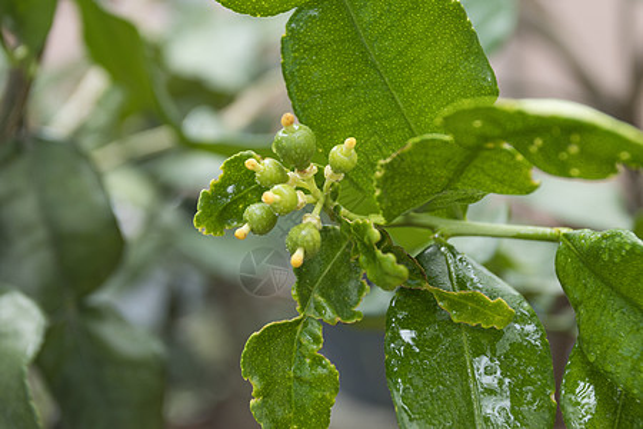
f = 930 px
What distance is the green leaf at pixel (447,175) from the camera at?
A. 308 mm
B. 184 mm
B

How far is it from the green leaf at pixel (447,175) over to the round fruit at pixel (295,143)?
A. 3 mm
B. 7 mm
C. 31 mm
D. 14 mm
C

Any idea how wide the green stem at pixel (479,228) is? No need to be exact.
3 mm.

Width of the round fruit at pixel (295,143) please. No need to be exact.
8 mm.

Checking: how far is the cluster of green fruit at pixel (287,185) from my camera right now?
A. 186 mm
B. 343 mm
A

